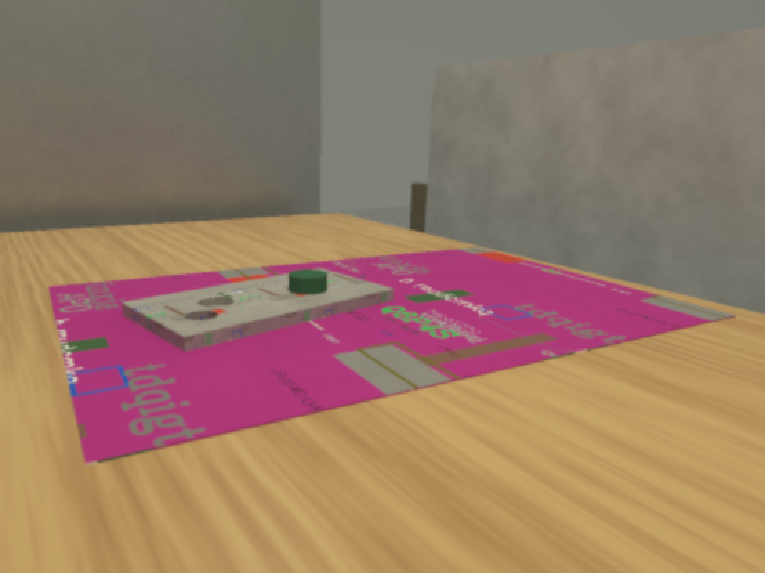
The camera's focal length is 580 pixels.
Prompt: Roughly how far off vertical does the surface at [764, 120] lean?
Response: 0 deg.

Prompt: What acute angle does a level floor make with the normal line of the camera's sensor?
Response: 15 deg.

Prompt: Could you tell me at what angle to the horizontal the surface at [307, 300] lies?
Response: 2 deg.

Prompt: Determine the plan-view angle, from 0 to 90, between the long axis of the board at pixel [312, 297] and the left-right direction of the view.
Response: 45 deg.

